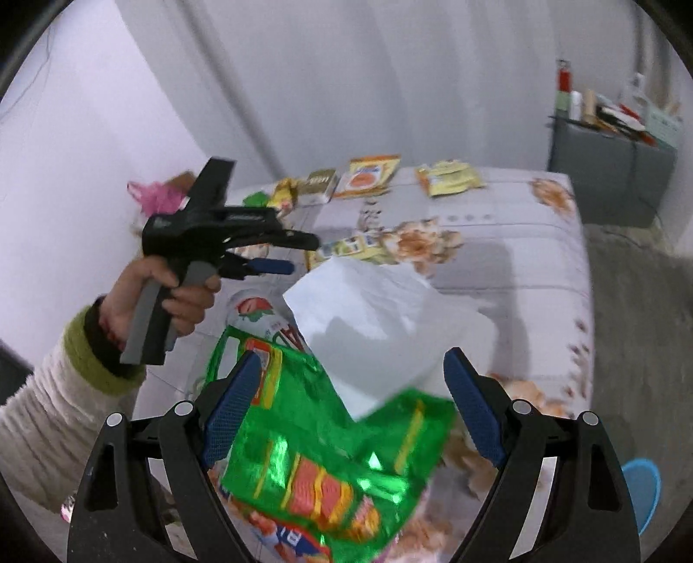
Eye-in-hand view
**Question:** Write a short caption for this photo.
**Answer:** Gripper above a white cloth and snack packs

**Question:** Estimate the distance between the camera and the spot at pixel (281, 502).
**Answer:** Roughly 0.164 m.

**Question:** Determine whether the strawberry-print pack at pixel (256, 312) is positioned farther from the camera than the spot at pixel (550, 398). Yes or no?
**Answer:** Yes.

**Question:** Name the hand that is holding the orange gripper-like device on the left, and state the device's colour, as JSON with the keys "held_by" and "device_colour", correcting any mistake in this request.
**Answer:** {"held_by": "a person's hand", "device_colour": "black and grey, not orange"}

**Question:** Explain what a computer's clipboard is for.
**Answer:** A clipboard temporarily holds copied or cut data so that it can be pasted elsewhere.

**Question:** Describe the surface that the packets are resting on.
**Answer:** The packets are on a white surface with a floral pattern.

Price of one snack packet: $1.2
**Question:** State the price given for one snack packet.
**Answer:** One snack packet costs $1.2.

